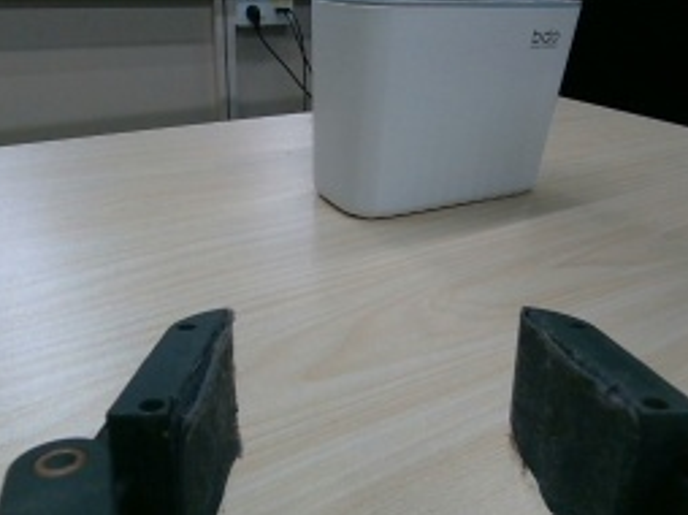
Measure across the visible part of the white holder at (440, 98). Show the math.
Real size ≈ 14.6 cm
Opposite edges: (312, 105), (556, 105)
Size in the image = 556 − 312 = 244 px
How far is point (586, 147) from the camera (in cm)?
49.2
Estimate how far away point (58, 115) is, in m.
1.488
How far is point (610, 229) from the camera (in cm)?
34.1
